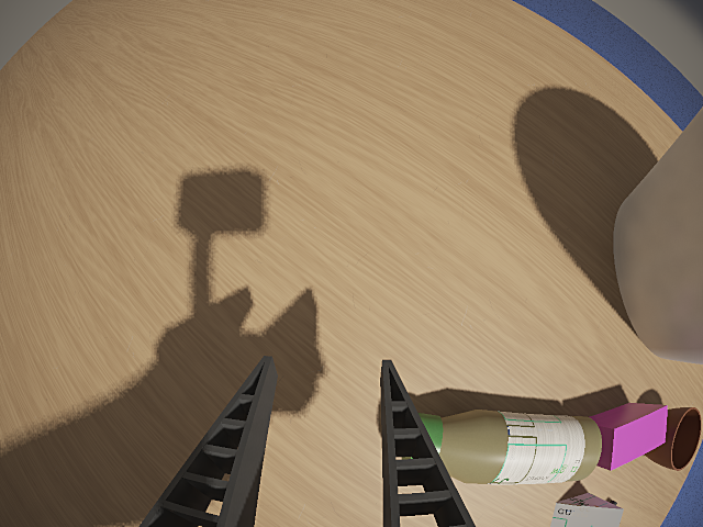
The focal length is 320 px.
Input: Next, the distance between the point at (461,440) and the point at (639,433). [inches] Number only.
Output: 5.1
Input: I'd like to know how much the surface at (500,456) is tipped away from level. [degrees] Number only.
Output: 3
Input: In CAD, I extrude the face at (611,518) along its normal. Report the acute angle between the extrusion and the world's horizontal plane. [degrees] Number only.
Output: 38
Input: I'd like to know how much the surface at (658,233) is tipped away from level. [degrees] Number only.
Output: 81
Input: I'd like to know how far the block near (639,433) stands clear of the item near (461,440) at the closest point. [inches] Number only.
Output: 0.4
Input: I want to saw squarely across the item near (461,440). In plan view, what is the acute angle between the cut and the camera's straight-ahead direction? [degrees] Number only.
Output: 13
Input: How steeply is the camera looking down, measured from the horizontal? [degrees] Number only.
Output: 74
